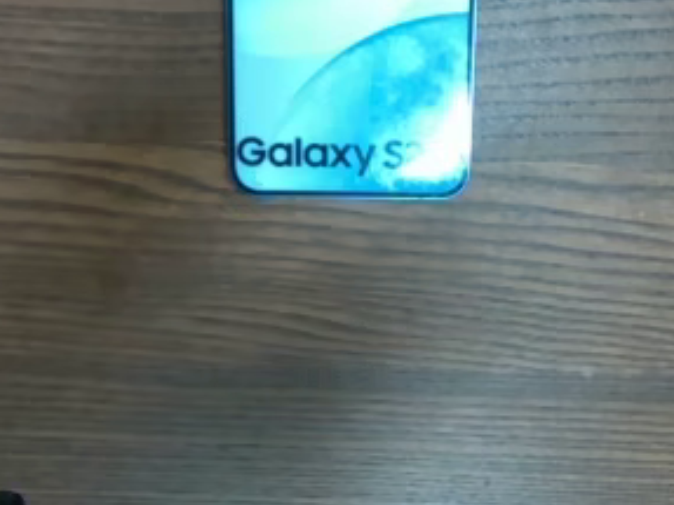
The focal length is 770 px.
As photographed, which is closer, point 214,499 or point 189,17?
point 189,17

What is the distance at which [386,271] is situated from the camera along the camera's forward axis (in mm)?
253

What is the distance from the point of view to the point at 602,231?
25.0 cm

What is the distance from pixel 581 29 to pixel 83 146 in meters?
0.16

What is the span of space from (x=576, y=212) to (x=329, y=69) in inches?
3.67

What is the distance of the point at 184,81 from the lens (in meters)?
0.24

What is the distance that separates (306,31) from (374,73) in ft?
0.08

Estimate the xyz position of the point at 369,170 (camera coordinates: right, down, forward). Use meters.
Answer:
(0.011, -0.026, 0.239)

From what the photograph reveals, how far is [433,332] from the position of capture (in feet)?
0.84

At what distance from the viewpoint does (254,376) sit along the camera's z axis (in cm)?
26.0

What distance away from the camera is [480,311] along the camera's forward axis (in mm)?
256

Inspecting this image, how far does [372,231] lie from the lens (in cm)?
25.1

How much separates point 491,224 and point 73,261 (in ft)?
0.45

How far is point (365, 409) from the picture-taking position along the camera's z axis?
26.2 centimetres

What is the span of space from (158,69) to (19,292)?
85 millimetres

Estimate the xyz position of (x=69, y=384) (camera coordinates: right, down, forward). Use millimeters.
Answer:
(-88, 44, 262)

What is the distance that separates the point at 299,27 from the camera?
231mm

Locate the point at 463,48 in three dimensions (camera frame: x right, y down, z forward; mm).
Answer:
(39, -62, 231)

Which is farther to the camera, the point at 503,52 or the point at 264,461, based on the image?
the point at 264,461

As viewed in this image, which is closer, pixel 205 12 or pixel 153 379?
pixel 205 12

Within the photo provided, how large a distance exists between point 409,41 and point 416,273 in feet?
0.24
